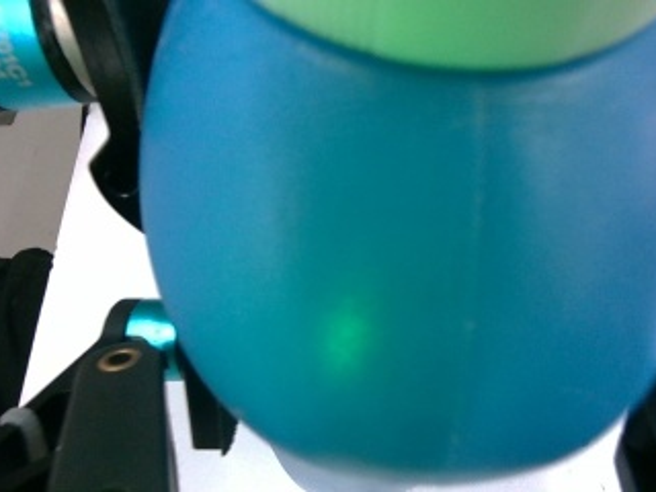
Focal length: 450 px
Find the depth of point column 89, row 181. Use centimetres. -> 28.8cm
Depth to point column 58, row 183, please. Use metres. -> 1.038m
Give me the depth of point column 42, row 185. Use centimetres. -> 103.7cm
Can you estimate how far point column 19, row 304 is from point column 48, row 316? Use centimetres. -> 17.9cm
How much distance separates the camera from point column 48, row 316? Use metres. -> 0.241m
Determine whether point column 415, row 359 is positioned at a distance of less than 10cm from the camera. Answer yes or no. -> Yes
